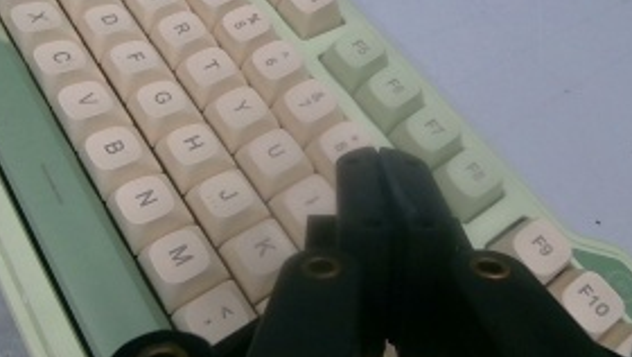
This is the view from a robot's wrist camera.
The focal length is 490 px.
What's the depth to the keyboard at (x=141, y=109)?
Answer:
14.7 cm
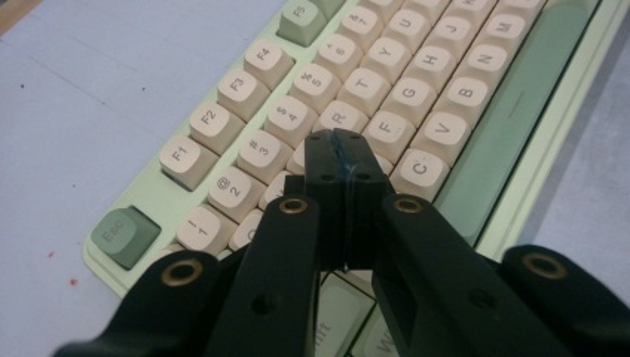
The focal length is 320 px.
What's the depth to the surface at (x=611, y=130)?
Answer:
13.8 cm
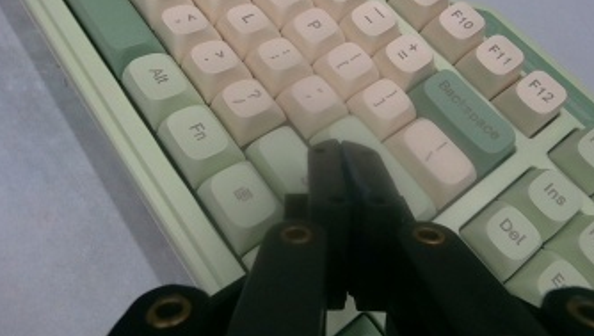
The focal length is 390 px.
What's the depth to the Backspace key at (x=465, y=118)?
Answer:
12.3 cm
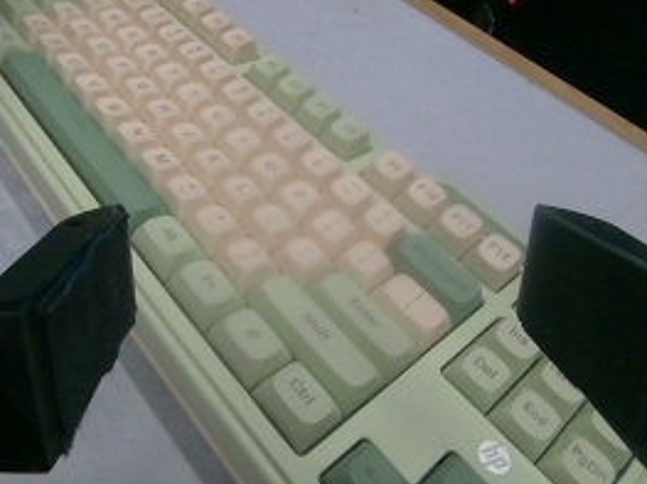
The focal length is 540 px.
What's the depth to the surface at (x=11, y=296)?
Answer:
6.4 cm
